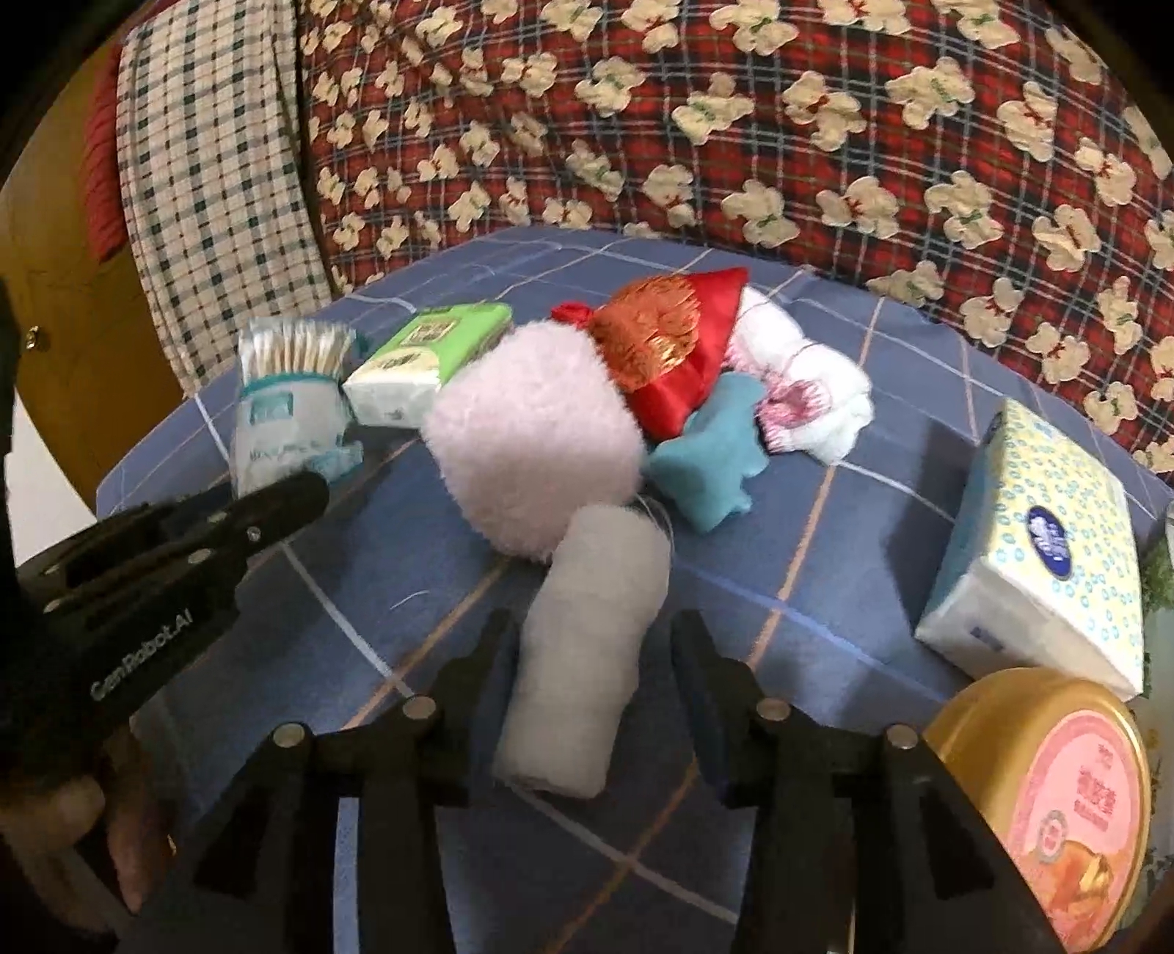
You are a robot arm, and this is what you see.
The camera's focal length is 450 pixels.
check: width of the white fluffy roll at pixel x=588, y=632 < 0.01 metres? No
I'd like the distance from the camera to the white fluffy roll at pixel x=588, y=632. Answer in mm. ~108 millimetres
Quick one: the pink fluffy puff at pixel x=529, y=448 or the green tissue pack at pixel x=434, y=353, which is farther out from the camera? The green tissue pack
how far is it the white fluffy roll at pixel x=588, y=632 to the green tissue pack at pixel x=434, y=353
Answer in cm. ~11.6 centimetres
